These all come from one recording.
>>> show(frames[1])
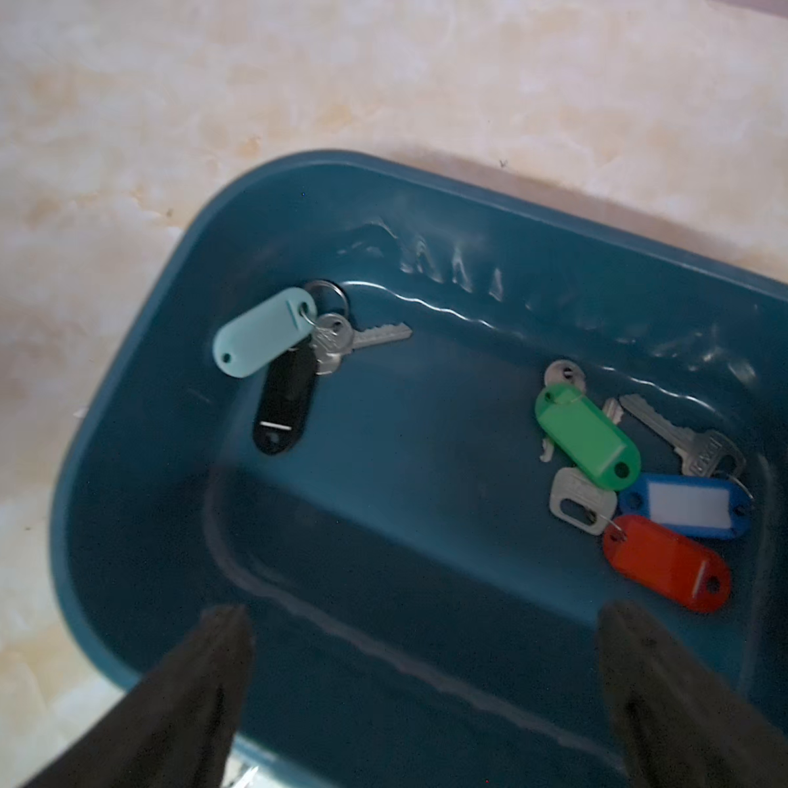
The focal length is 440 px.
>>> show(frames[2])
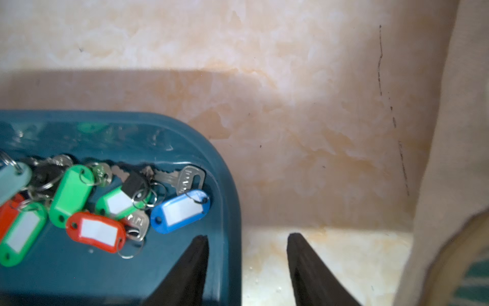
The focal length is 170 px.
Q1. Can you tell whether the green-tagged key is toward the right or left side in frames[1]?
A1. Right

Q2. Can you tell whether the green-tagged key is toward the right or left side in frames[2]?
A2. Left

